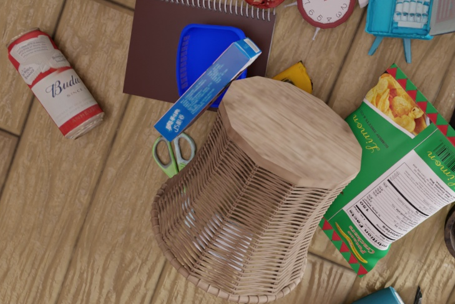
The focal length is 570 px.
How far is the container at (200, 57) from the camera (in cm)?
81.8
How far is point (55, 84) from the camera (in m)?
0.82
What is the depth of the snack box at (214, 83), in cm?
74.8
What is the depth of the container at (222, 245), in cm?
84.0
